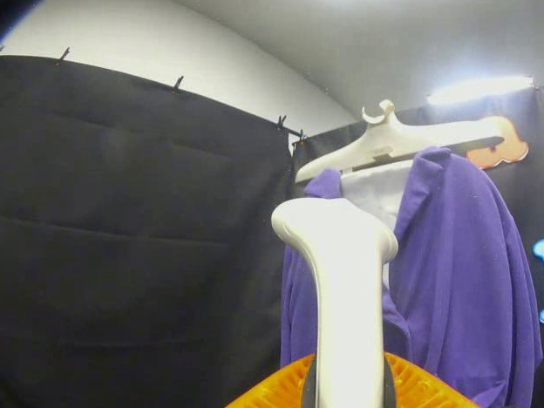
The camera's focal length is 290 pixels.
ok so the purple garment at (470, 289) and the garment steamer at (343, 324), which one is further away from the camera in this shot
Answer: the purple garment
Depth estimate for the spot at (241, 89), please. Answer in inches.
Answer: about 78.6 in
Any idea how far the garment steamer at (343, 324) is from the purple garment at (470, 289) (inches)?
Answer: about 10.0 in
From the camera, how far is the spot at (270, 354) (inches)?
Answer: about 32.8 in
